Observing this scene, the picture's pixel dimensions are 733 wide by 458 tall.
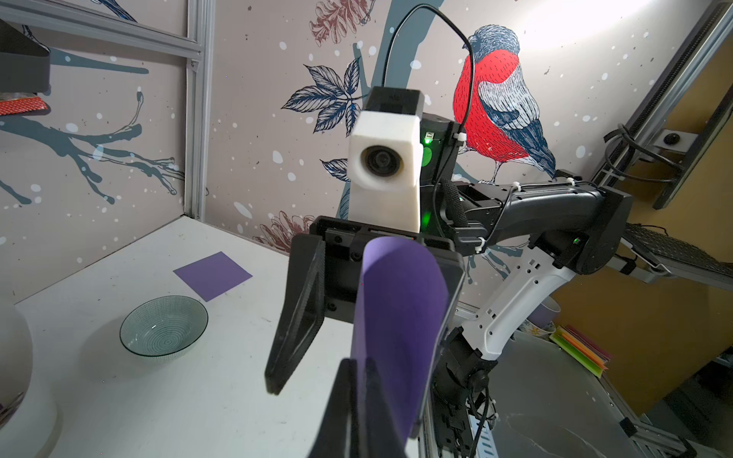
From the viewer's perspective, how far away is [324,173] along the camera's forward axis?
72.0 cm

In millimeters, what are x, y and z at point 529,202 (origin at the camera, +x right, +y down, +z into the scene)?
(200, -24, 307)

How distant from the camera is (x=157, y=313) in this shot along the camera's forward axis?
44.0 centimetres

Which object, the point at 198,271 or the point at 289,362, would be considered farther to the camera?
the point at 198,271

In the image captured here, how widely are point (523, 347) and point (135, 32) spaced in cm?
113.3

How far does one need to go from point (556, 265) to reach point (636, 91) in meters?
0.478

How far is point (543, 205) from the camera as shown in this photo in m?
0.317

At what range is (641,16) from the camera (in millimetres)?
515

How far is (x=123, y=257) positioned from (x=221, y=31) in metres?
0.539

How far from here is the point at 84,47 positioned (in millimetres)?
440

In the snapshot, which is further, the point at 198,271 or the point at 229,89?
the point at 229,89

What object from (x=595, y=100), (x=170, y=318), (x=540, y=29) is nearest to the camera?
(x=170, y=318)

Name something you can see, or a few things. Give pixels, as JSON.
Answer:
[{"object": "clear glass bowl", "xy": [163, 324]}]

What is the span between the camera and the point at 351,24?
1.896ft

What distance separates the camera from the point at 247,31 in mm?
610

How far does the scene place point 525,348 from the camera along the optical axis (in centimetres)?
74.3

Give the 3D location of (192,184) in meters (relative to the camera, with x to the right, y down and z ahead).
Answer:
(-0.503, -0.111, 0.767)

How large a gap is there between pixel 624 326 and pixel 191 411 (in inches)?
46.57
